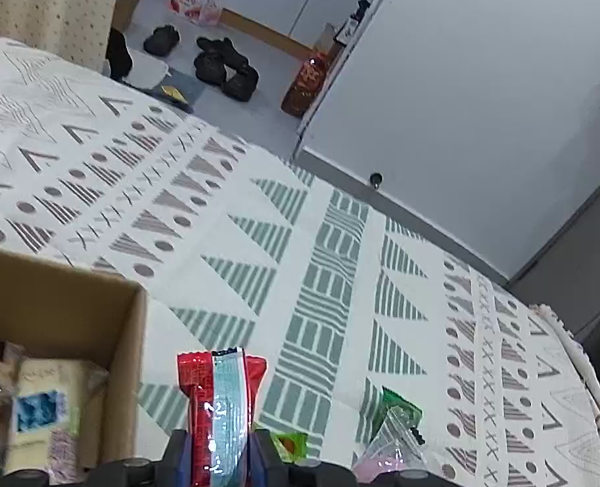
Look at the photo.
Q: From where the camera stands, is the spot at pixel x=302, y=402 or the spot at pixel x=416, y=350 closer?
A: the spot at pixel x=302, y=402
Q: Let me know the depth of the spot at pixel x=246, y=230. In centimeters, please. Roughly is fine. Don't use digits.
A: forty-nine centimetres
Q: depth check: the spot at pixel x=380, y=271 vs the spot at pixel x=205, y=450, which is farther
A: the spot at pixel x=380, y=271
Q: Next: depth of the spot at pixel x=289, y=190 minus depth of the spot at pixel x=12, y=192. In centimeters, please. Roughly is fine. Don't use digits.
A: twenty-one centimetres
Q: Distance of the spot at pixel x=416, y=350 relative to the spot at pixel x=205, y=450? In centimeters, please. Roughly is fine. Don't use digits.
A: thirty-eight centimetres
